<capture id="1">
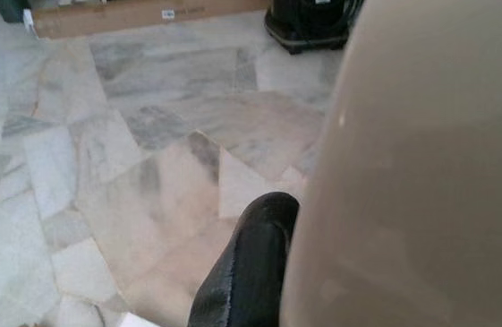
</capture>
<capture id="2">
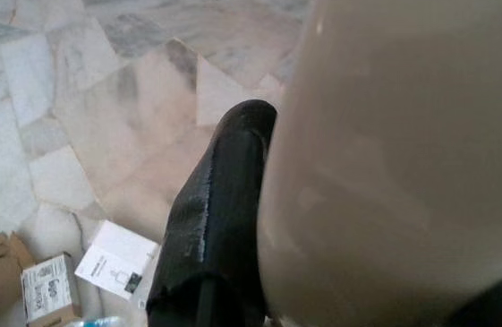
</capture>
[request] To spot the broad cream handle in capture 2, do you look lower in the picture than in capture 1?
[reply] No
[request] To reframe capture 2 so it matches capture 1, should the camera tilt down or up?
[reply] Up
